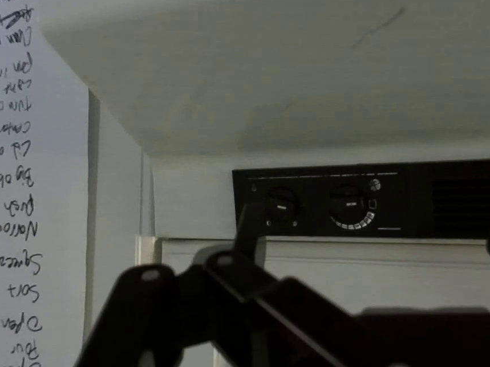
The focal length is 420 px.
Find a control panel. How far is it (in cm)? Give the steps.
Location: (317, 203)
Endpoints: (235, 204), (410, 200)
Size in pixels = sqrt((410 - 235)**2 + (204 - 200)**2) = 175 px
True size ~ 12.9 cm
Depth = focal length * true size / size in pixels = 420 * 12.9 / 175 = 31.0 cm
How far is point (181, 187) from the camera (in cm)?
34.0
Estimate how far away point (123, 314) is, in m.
0.093
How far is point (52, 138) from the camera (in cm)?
40.1
